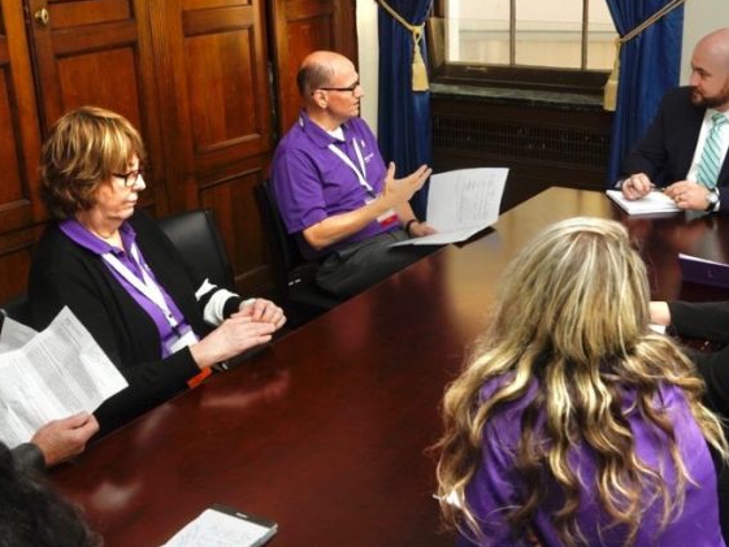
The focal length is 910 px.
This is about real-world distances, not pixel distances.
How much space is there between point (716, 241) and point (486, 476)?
1.67m

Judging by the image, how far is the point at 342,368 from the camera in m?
1.87

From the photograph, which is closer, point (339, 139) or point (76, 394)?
point (76, 394)

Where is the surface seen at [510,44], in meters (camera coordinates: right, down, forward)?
(0.70, -1.10, 4.38)

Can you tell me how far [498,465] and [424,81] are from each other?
11.1 ft

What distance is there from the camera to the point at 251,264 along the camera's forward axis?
4.17 meters

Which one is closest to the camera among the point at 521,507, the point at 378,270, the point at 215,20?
the point at 521,507

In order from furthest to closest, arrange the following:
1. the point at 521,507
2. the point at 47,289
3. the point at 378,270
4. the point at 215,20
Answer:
1. the point at 215,20
2. the point at 378,270
3. the point at 47,289
4. the point at 521,507

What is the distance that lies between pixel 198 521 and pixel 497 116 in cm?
327

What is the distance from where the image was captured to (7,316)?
6.47ft

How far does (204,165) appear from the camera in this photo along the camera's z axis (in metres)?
3.78

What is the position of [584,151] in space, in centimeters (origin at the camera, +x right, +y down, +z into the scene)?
(100, -55, 412)

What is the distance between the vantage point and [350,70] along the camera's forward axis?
10.0 feet

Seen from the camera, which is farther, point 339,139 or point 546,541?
point 339,139

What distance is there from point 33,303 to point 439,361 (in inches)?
36.0

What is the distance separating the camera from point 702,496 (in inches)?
46.8

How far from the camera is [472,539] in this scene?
3.86ft

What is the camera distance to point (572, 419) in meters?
1.13

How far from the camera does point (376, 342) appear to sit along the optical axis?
6.52ft

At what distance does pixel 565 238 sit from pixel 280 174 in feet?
6.13

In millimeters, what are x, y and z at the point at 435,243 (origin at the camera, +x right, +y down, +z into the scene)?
(211, -88, 2677)

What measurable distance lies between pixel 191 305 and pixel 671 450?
1427 mm

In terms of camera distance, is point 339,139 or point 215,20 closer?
point 339,139
